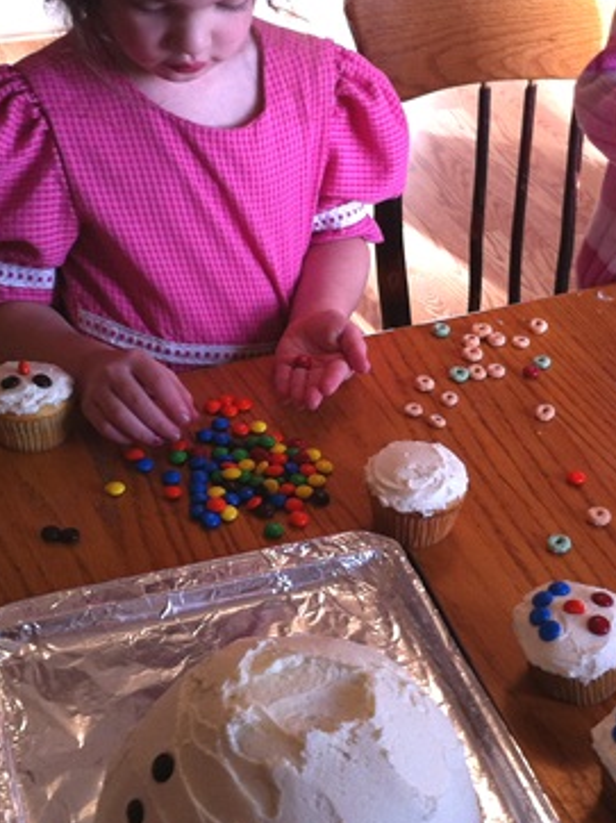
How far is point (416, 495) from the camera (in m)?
0.89
